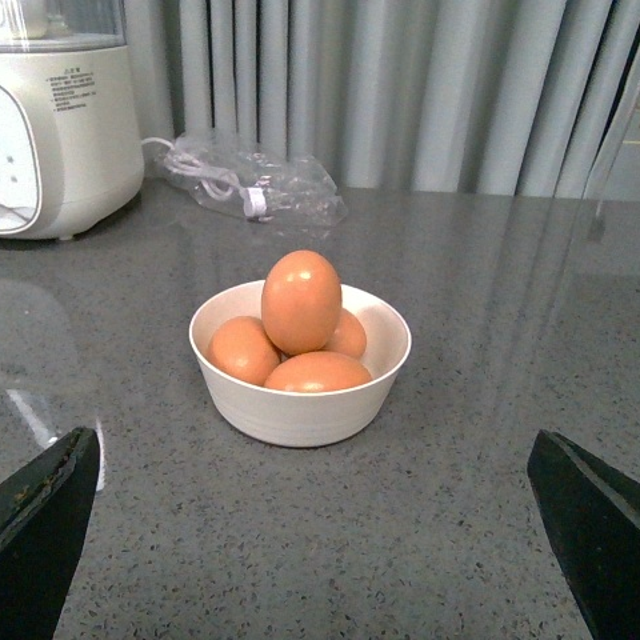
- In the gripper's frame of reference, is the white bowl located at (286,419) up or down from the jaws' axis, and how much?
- 9.7 cm down
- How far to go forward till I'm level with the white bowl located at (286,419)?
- 12.3 cm
